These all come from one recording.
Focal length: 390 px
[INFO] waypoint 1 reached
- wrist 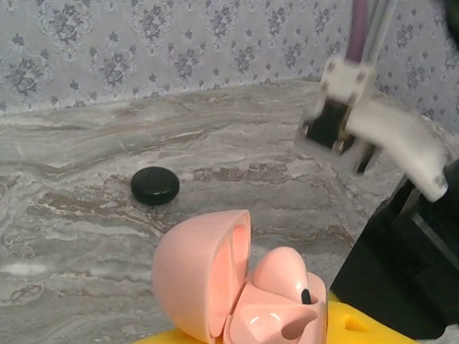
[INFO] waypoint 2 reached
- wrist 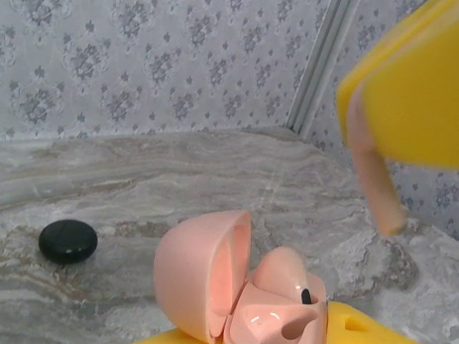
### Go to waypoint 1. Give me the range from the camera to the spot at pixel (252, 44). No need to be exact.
679 mm

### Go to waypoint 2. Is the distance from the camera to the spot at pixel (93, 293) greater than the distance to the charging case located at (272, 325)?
yes

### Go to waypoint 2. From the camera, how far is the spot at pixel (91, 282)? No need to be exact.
346 mm

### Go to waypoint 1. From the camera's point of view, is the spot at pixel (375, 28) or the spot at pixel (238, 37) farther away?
the spot at pixel (375, 28)

